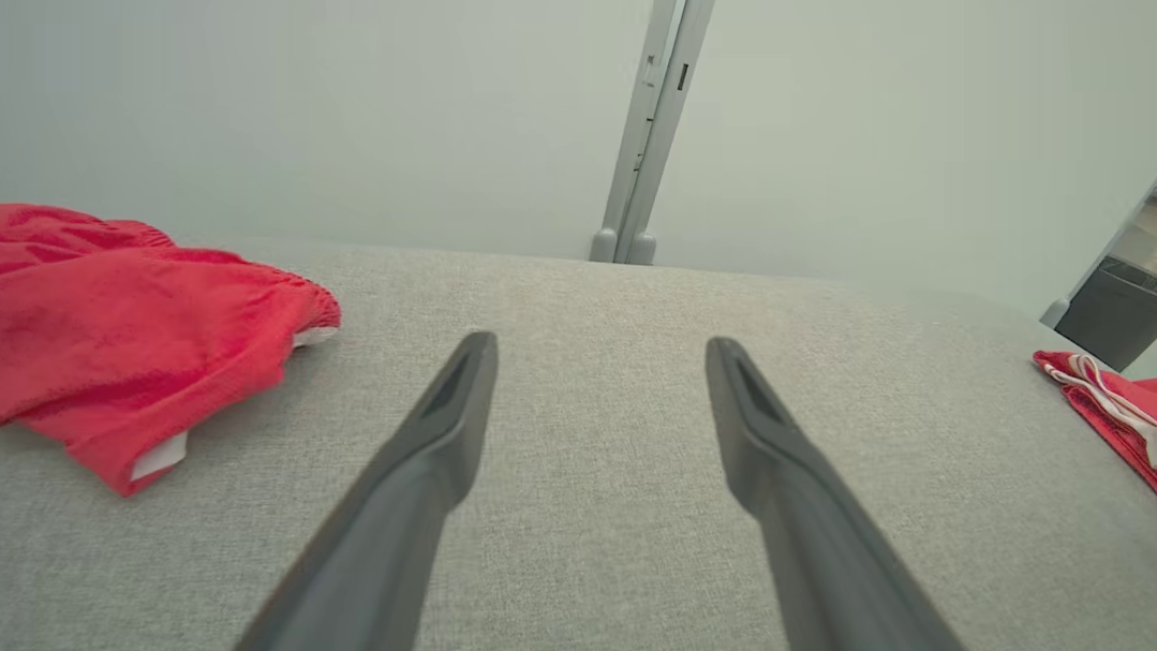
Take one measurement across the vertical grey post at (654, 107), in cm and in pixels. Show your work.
Real size ≈ 8.0 cm
Edge pixels: (630, 101), (681, 114)
Size in pixels = √((681 - 630)² + (114 - 101)²) = 53 px
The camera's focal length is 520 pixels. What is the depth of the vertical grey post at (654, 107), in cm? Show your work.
Distance from the camera = focal length × real size / size in pixels = 520 × 8.0 / 53 = 78.5 cm
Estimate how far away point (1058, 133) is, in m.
0.90
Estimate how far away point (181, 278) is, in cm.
23.3
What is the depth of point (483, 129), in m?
0.73
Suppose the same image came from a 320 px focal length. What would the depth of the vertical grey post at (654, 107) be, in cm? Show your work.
Distance from the camera = focal length × real size / size in pixels = 320 × 8.0 / 53 = 48.3 cm
